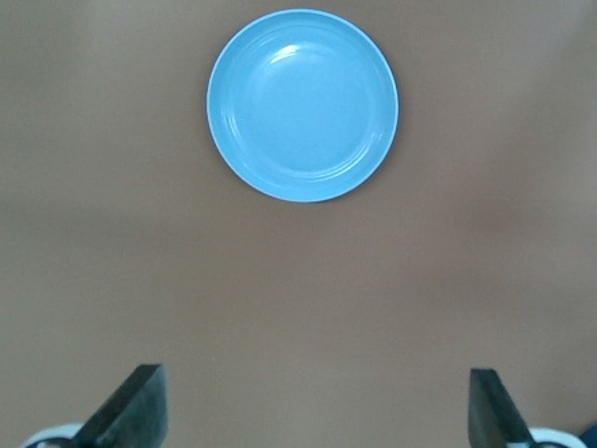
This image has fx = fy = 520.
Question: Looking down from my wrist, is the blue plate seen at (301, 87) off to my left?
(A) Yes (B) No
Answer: A

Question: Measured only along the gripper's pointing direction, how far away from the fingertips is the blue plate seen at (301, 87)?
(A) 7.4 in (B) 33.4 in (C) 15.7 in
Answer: C

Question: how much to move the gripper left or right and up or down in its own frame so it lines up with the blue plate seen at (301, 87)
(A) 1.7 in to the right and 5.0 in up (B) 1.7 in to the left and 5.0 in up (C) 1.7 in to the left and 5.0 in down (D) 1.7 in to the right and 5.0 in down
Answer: B

